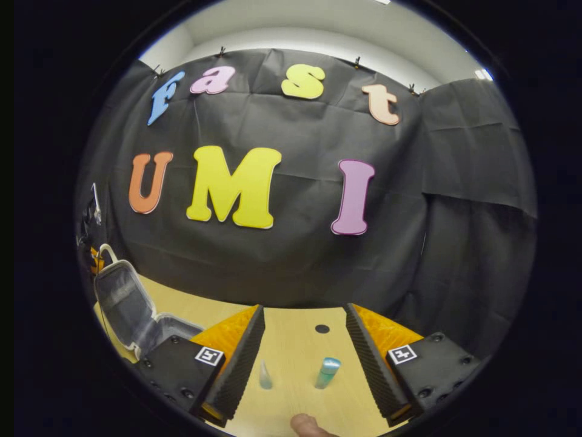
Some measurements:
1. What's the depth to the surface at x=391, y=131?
Close to 29.0 inches.
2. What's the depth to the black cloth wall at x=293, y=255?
Close to 27.3 inches.
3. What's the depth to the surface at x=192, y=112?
Close to 24.9 inches.
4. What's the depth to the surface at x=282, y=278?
Close to 28.1 inches.
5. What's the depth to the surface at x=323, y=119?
Close to 27.4 inches.
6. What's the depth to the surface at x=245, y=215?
Close to 25.8 inches.
